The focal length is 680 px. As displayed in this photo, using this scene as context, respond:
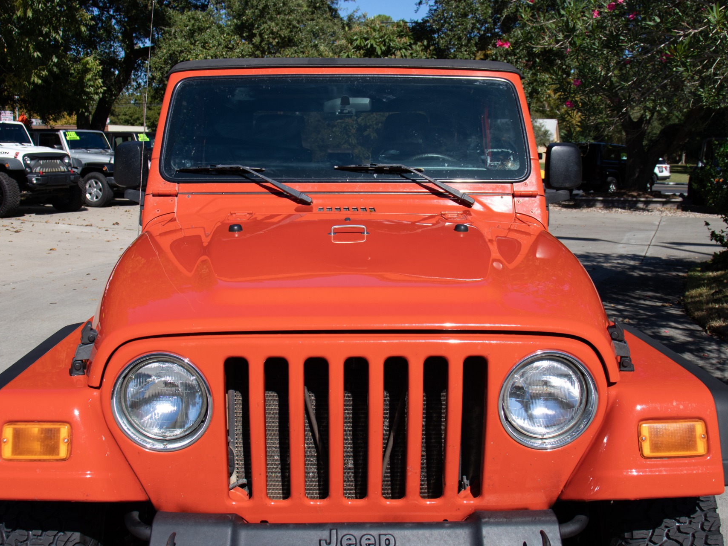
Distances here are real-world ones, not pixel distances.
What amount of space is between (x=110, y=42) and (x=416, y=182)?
2074cm

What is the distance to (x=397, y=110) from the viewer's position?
308 cm

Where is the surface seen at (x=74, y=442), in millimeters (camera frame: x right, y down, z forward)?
(-762, 448, 1786)

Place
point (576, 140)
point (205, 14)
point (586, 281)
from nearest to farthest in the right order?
point (586, 281), point (576, 140), point (205, 14)

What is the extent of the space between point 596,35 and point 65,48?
14603 mm

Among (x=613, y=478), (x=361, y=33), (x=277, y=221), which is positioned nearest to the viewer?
(x=613, y=478)

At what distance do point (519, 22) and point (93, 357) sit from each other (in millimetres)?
9209

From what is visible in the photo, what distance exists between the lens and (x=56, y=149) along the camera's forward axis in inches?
615

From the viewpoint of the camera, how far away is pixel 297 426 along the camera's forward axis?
1779 mm

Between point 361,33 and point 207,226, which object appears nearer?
point 207,226

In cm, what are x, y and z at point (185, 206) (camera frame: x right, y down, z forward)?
(-75, -28, 287)

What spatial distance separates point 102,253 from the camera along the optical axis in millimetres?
10200

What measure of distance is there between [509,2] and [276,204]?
13603 millimetres

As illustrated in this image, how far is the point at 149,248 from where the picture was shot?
2.40 metres

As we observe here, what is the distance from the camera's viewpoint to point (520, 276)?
6.75ft

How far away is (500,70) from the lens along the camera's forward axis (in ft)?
10.4

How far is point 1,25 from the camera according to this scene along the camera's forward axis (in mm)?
14231

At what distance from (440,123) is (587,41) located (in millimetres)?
3742

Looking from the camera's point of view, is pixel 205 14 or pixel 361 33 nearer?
pixel 361 33

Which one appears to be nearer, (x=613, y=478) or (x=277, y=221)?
(x=613, y=478)

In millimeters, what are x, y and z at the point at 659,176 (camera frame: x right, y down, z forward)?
(14557, -4747, 34004)

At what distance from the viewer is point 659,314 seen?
6626 mm

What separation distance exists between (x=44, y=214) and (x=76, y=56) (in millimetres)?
5110
